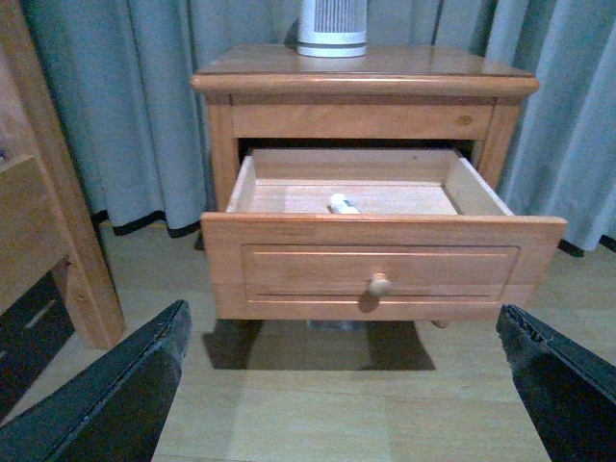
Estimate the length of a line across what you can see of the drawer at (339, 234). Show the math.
Real span ≈ 36.8 cm
Endpoints: (204, 234), (561, 234)
Span in pixels = 561 - 204 = 357 px
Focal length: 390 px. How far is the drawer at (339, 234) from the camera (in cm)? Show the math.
Depth = focal length × real span / span in pixels = 390 × 36.8 / 357 = 40.2 cm
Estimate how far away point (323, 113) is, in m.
0.563
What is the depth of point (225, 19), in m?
0.823
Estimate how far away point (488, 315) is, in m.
0.456
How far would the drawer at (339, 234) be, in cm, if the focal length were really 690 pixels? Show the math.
Depth = focal length × real span / span in pixels = 690 × 36.8 / 357 = 71.1 cm
